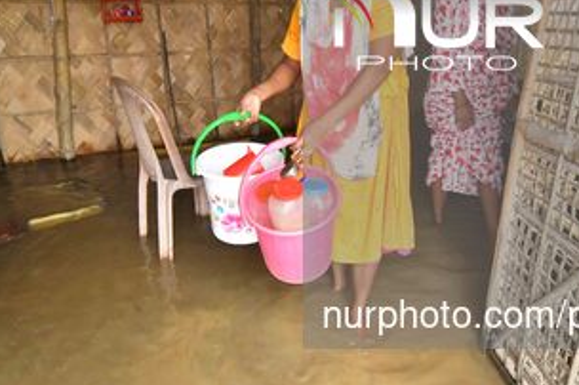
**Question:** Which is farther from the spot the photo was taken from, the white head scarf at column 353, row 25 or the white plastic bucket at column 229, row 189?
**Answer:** white plastic bucket

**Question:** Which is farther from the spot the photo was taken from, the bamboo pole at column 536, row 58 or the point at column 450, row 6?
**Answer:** point at column 450, row 6

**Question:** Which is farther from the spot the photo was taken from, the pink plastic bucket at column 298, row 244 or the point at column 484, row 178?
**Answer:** point at column 484, row 178

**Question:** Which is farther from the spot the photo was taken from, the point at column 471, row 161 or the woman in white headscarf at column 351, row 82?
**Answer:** point at column 471, row 161

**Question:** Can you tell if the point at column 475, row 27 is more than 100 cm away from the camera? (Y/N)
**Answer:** Y

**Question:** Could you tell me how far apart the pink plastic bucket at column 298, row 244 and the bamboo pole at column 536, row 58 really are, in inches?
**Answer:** 34.4

